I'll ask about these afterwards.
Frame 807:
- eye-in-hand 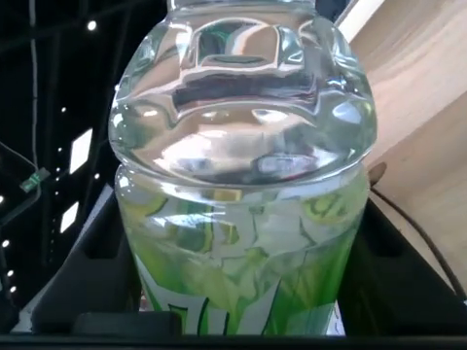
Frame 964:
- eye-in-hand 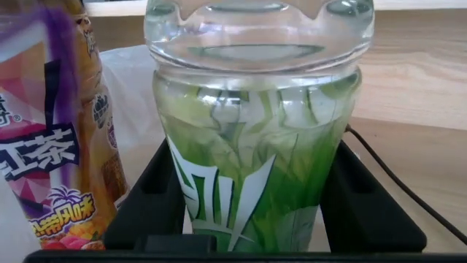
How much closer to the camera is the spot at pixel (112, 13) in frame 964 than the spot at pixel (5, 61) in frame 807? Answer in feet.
6.7
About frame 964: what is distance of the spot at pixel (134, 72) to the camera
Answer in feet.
0.7
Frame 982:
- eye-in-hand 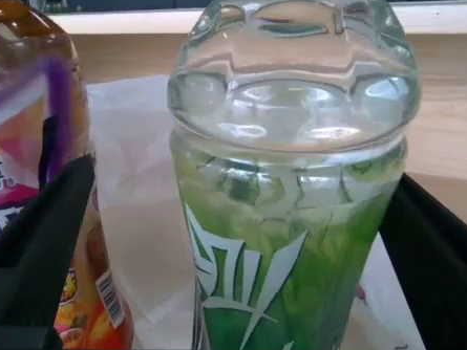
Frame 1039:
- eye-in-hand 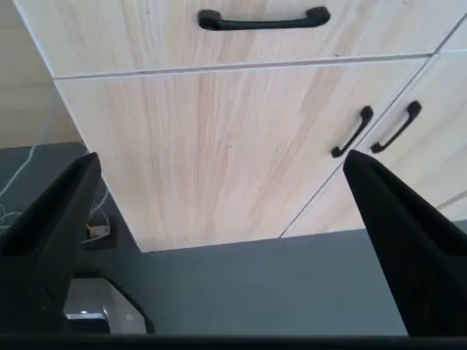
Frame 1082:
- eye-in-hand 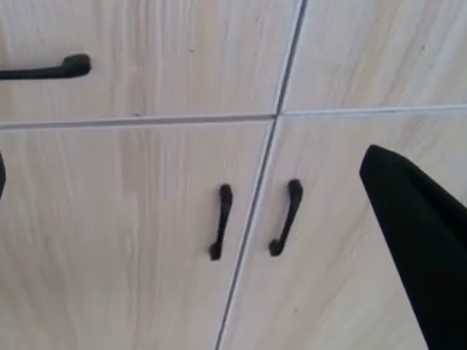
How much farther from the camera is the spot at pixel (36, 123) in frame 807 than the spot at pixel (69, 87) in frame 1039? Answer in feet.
8.8
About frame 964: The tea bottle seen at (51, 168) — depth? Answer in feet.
0.4
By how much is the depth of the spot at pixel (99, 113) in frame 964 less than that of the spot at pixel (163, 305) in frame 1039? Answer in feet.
2.9
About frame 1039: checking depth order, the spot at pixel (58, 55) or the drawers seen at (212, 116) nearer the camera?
spot at pixel (58, 55)
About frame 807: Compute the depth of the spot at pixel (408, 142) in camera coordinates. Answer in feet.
1.5
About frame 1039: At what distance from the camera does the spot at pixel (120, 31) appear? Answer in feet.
1.0
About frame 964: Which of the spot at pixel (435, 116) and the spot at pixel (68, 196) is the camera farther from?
spot at pixel (435, 116)
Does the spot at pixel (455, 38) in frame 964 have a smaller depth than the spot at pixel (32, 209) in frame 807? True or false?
True
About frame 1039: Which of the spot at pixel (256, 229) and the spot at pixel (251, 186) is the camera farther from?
spot at pixel (256, 229)
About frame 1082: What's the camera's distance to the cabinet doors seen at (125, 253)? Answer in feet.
2.1
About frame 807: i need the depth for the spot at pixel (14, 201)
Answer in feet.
11.3
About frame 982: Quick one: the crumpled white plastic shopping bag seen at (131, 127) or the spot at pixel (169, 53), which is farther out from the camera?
spot at pixel (169, 53)
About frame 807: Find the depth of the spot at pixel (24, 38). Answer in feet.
7.9
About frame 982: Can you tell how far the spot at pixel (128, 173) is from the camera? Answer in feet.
0.8
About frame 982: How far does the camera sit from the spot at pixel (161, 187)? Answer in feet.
0.9
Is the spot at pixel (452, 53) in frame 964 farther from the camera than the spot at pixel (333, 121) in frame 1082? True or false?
False
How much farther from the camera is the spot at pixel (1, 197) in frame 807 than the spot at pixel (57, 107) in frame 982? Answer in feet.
10.2
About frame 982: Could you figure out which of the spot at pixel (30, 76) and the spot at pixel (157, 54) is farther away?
spot at pixel (157, 54)
